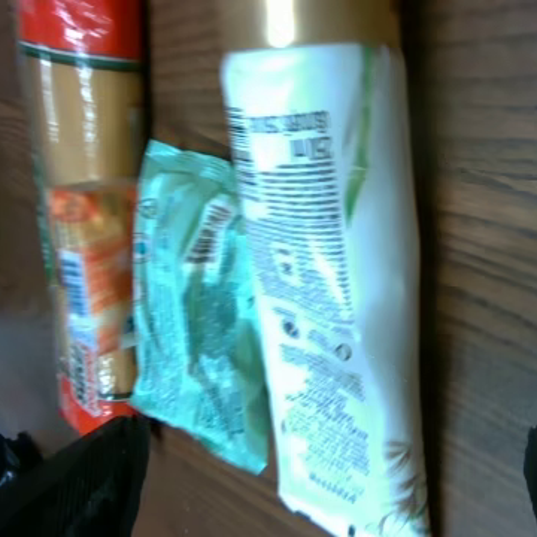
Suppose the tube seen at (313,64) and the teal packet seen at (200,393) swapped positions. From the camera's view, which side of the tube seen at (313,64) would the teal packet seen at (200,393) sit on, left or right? Right
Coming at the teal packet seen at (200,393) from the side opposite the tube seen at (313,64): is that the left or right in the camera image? Left
